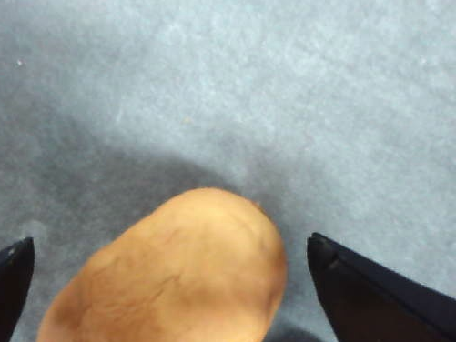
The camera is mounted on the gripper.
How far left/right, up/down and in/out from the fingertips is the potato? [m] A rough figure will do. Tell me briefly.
The fingertips need to go 0.00 meters left, 0.00 meters down and 0.02 meters back.
